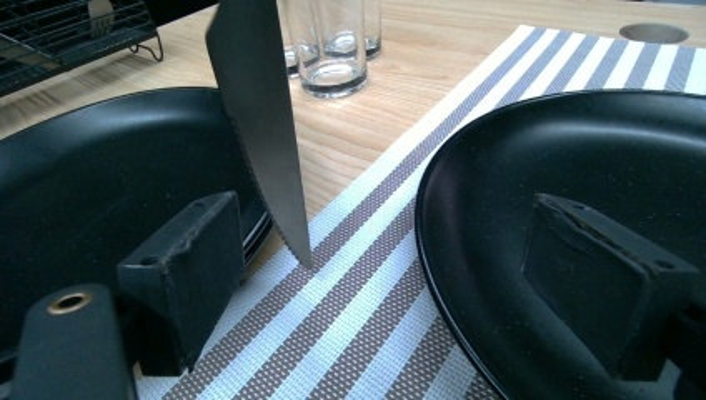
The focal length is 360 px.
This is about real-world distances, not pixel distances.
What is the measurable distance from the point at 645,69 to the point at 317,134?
0.255 meters

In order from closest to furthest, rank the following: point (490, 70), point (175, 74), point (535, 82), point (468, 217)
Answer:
point (468, 217) < point (535, 82) < point (490, 70) < point (175, 74)

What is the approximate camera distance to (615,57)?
292 millimetres

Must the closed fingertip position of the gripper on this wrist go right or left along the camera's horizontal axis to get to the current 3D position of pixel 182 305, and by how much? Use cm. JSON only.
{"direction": "left", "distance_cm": 4.1}

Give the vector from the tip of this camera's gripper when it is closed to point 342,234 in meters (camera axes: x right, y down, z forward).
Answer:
(-0.014, 0.011, 0.075)

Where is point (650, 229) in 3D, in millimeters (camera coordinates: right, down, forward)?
(132, 13, 159)

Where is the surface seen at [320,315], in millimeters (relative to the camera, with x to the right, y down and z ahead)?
(-13, 50, 155)

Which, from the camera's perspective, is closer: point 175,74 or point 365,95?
point 365,95

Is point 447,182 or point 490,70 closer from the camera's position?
point 447,182

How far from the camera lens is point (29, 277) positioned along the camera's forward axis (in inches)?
6.63

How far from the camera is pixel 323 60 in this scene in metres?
0.274

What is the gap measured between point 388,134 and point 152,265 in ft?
0.666

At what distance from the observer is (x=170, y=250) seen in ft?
0.223

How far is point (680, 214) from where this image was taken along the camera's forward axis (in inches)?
6.39

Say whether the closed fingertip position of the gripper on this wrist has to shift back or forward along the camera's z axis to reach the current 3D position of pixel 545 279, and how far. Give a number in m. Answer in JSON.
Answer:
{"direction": "back", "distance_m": 0.023}

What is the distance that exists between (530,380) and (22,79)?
445 millimetres

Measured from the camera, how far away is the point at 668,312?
0.207 ft

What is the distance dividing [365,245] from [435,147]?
0.090 m

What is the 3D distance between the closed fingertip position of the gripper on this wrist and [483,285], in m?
0.059

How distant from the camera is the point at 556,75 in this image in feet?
0.922

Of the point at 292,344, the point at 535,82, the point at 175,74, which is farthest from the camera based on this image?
the point at 175,74

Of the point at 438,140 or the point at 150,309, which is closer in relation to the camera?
the point at 150,309

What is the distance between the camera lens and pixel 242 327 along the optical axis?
155 millimetres

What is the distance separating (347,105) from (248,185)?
0.400 ft

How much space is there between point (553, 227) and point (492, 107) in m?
0.197

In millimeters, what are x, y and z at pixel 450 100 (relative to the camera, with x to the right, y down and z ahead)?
(74, -75, 272)

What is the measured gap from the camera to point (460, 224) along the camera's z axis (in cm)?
16.4
